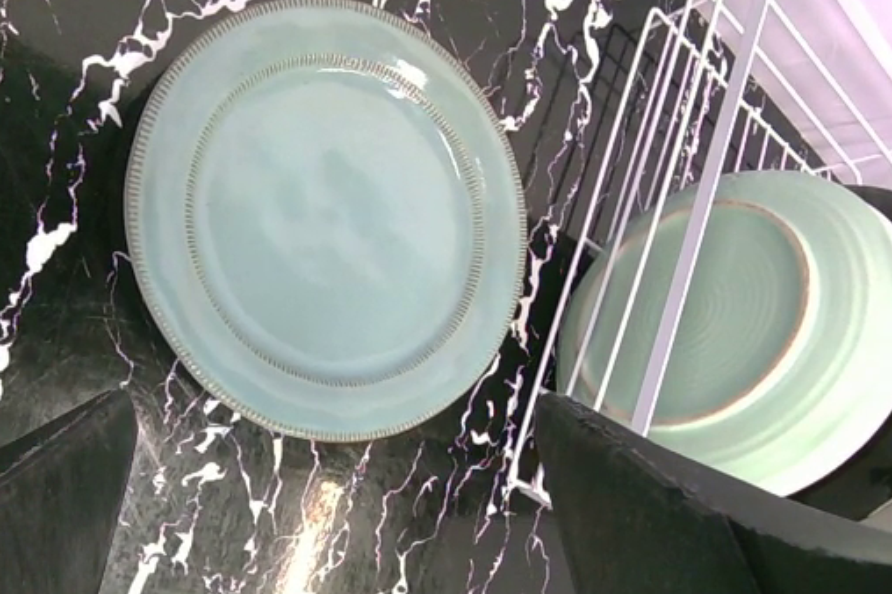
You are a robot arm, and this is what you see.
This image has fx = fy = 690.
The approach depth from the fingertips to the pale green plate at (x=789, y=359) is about 0.113 meters.
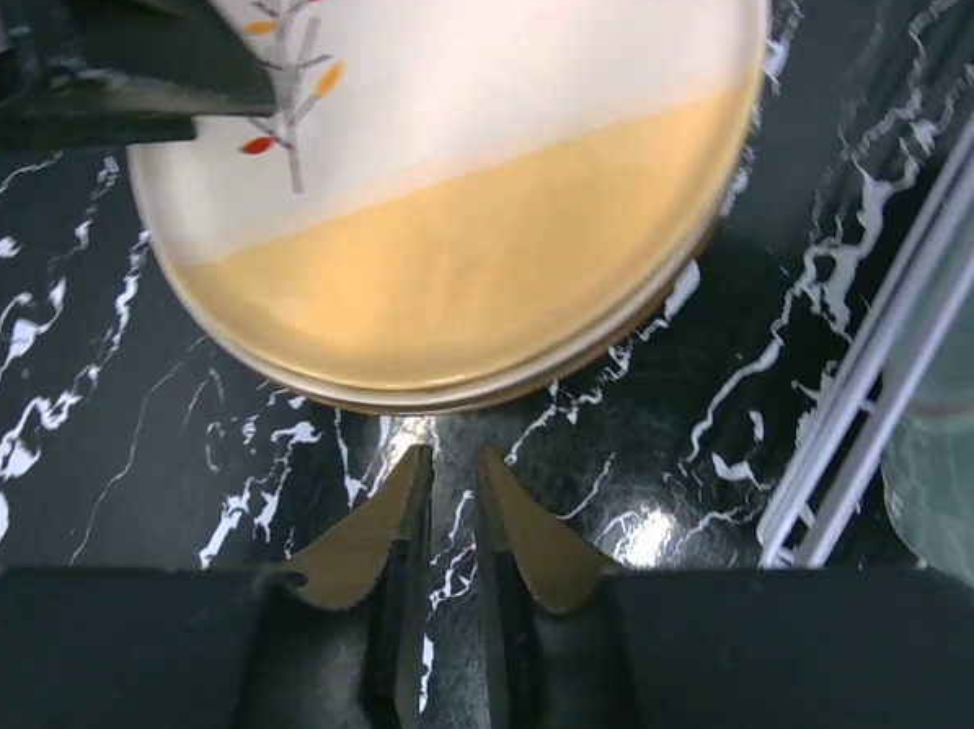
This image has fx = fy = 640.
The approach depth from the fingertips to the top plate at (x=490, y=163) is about 0.095 meters.
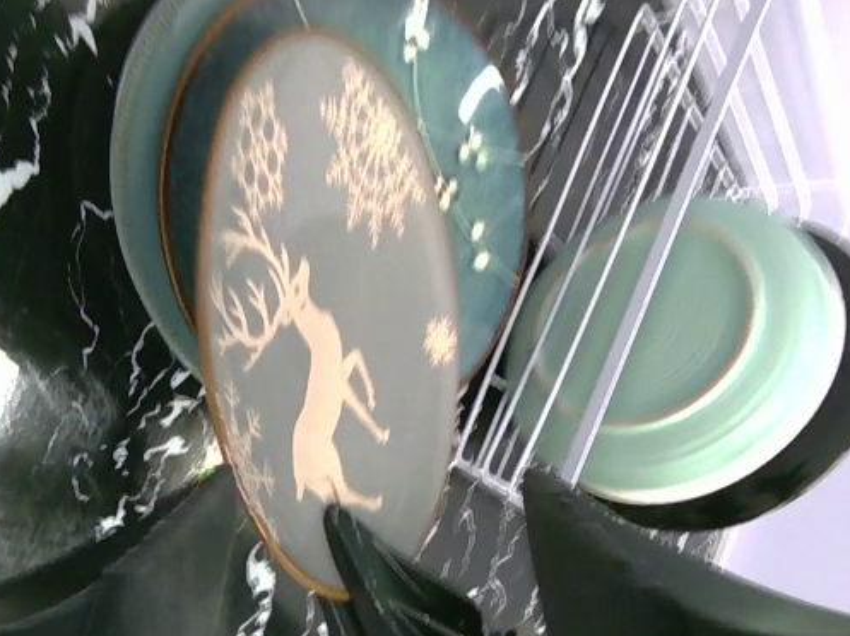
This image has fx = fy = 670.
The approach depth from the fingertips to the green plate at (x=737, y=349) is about 0.163 meters.
